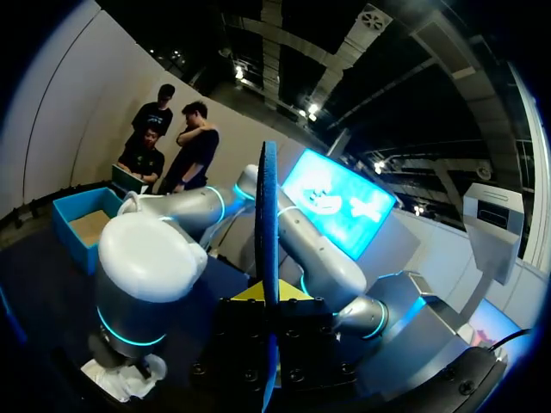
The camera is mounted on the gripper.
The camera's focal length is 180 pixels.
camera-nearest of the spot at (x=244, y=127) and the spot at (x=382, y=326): the spot at (x=382, y=326)
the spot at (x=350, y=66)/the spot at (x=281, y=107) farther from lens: the spot at (x=281, y=107)
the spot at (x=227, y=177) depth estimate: 2.26 meters
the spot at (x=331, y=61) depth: 2.77 meters
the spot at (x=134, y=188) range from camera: 1.22 meters
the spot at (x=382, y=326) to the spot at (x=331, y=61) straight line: 4.36 meters
